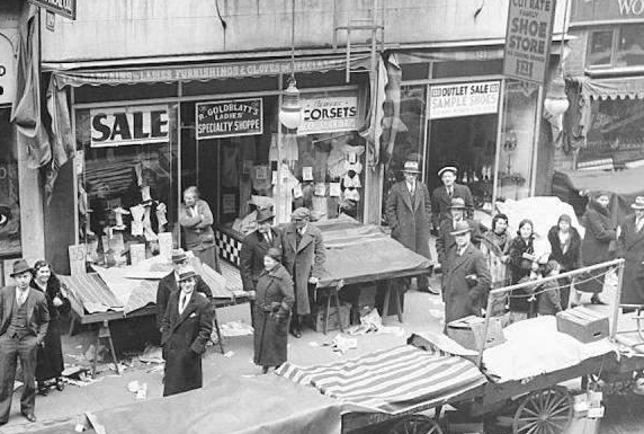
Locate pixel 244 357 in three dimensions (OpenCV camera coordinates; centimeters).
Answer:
(-109, 199, 1596)

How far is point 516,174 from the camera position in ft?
70.2

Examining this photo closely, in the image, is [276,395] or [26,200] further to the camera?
[26,200]

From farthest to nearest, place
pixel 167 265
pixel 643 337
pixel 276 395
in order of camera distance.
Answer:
pixel 167 265
pixel 643 337
pixel 276 395

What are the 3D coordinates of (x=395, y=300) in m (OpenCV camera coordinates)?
(1.14, 1.29, 17.59)

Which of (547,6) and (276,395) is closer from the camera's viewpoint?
(276,395)

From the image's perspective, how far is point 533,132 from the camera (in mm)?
21397

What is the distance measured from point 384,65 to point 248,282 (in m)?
4.77

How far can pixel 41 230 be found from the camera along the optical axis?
54.5ft

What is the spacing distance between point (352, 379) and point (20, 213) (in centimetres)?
650

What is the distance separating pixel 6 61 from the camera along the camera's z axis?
1595 centimetres

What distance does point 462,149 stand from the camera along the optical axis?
68.7 feet

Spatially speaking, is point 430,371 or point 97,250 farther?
point 97,250

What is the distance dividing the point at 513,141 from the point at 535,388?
9.02m

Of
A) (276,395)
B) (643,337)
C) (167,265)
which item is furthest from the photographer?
(167,265)

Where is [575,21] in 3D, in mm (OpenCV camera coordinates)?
(4722, -3621, 21575)

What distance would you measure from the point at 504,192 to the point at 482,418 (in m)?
8.46

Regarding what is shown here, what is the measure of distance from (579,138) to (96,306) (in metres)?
10.6

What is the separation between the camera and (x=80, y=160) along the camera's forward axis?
55.1 ft

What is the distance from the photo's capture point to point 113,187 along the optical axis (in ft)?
56.7

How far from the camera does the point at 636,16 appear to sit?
73.1ft

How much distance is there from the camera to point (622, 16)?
72.6ft

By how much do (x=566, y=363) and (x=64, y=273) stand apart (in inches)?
304
